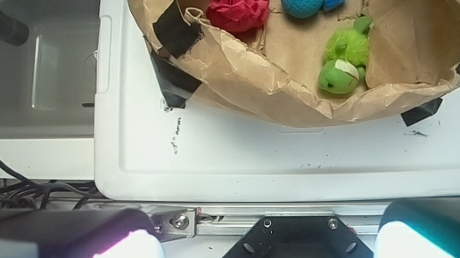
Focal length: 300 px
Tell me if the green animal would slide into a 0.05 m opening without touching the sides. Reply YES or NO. YES
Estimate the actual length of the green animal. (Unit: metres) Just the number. 0.06
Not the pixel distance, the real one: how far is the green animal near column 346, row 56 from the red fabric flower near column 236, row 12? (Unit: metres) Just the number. 0.10
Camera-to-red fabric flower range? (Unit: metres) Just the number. 0.24
